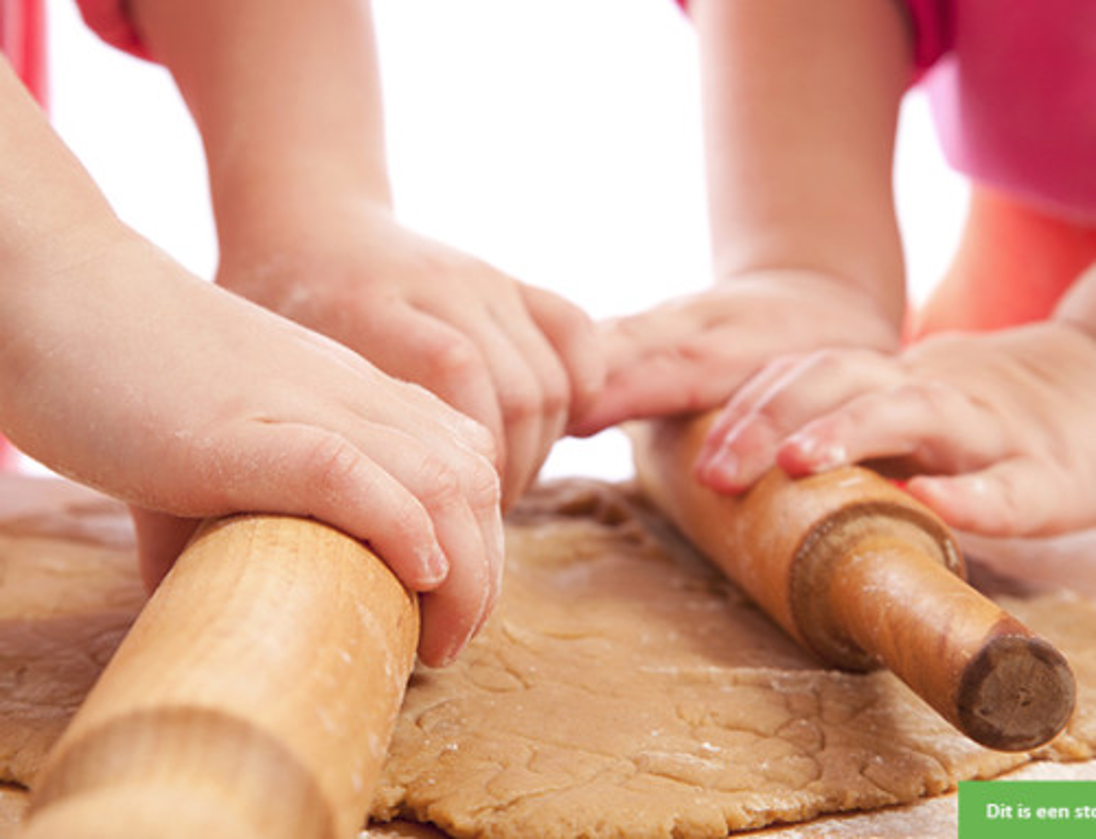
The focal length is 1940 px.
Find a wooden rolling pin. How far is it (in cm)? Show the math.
Position in the image: (866, 588)
Edges: (630, 430), (1068, 719)
Span in the image = sqrt((1068 - 630)^2 + (719 - 430)^2) = 525 px
Real span: about 13.0 cm
Depth = focal length * real span / span in the image = 1940 * 13.0 / 525 = 48.0 cm
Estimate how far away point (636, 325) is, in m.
0.598
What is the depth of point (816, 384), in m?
0.550
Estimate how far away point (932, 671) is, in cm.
42.2
